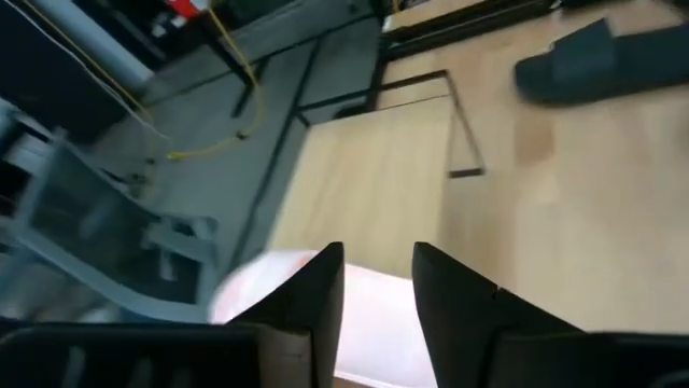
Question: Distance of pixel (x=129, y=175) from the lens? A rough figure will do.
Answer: 316 cm

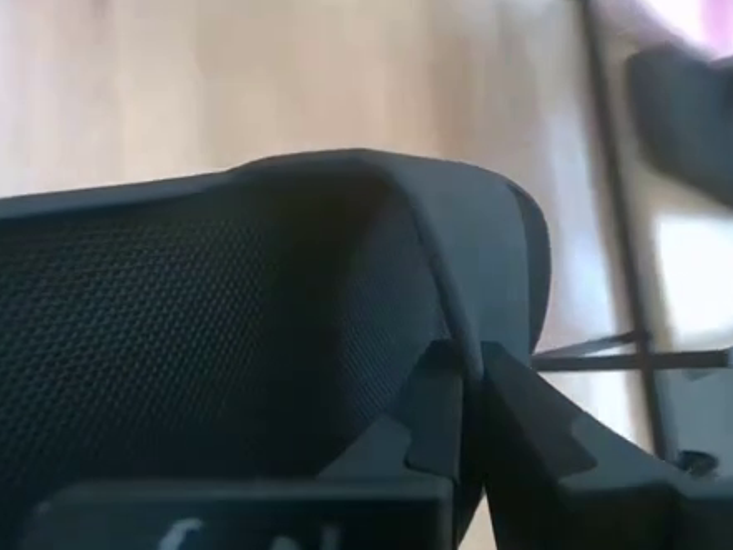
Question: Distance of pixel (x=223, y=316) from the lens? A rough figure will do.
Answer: 13 cm

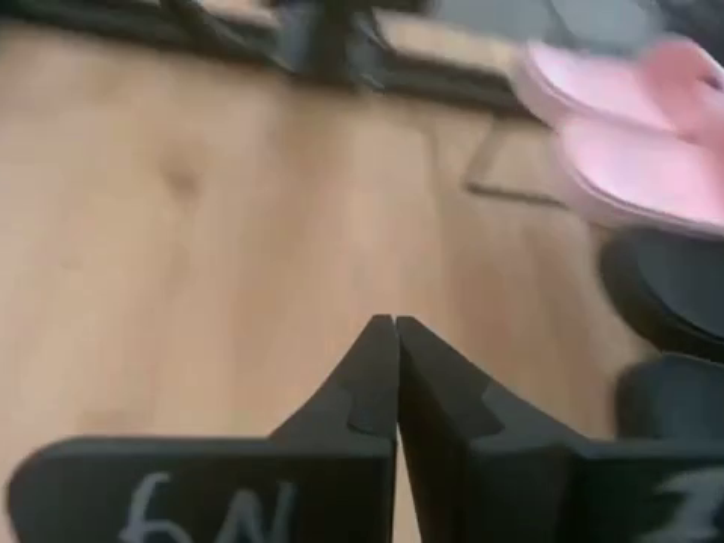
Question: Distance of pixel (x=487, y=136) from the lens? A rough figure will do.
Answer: 61 cm

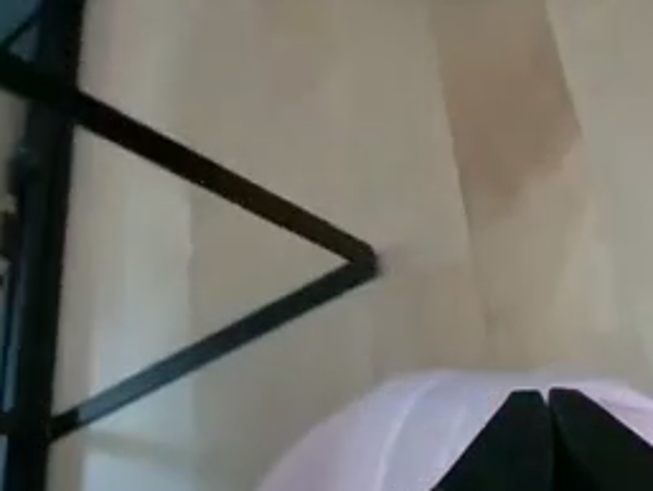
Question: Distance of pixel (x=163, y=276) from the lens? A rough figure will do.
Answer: 40 cm

